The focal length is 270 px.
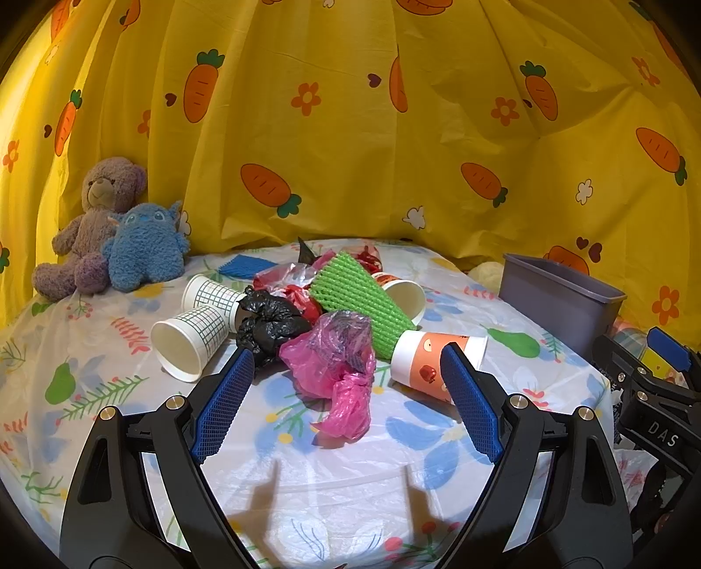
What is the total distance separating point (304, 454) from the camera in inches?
6.71

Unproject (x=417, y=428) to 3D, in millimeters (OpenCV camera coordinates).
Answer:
(60, 128, 197)

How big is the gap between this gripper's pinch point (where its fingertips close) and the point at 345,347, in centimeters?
7.6

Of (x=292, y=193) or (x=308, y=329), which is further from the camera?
(x=292, y=193)

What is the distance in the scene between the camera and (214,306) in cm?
28.1

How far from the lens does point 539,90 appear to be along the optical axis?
1.321ft

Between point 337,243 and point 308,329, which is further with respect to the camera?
point 337,243

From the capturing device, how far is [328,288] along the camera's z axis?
0.292m

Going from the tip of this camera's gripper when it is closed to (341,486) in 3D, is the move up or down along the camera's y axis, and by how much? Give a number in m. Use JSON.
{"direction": "down", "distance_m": 0.112}

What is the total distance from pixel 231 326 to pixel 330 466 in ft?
0.650

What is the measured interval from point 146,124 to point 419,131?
2.227 feet

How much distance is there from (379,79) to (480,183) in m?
0.388

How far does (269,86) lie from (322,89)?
125 millimetres

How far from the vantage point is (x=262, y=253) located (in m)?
0.549

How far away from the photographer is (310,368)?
7.94 inches

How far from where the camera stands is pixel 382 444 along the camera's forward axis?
0.602ft

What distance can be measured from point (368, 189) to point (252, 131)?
0.972 feet

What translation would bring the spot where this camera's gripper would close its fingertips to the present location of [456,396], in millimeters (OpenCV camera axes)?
(43, 11, -40)

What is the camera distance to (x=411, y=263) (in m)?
0.524

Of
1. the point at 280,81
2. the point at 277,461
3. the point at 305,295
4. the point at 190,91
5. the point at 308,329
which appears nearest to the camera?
the point at 277,461

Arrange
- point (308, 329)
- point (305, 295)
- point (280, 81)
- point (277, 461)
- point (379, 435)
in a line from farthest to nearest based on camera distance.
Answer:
point (280, 81) → point (305, 295) → point (308, 329) → point (379, 435) → point (277, 461)

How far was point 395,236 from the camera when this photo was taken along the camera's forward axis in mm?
628

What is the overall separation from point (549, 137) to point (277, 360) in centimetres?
84.0

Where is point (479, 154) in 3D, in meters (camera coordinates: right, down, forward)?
(0.353, -0.332, 0.591)

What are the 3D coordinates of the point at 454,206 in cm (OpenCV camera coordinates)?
(28.4, -19.2, 64.8)

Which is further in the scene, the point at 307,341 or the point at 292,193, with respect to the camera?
the point at 292,193

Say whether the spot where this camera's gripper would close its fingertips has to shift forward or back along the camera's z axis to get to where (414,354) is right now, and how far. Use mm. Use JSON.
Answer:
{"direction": "forward", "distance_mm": 91}
